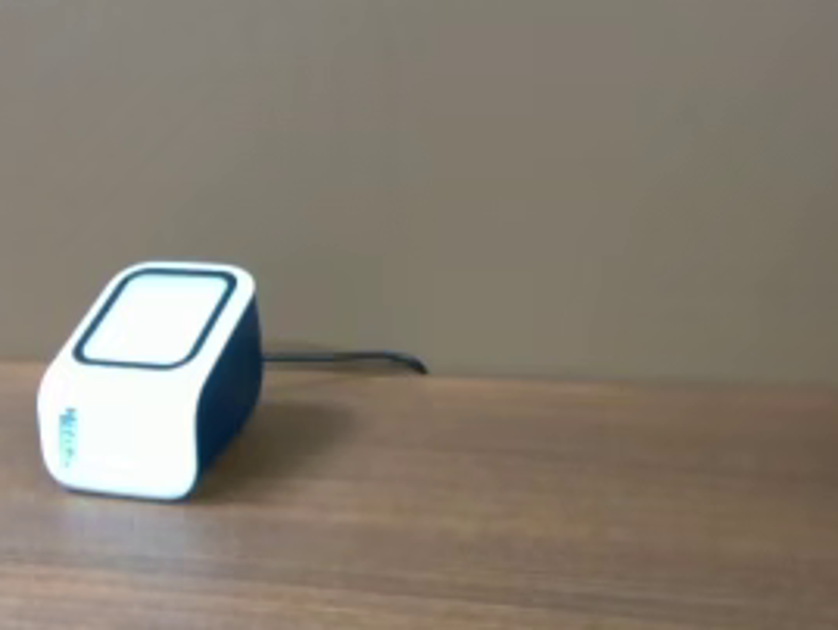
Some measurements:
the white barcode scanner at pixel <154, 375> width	11 cm
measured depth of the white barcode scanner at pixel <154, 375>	50 cm
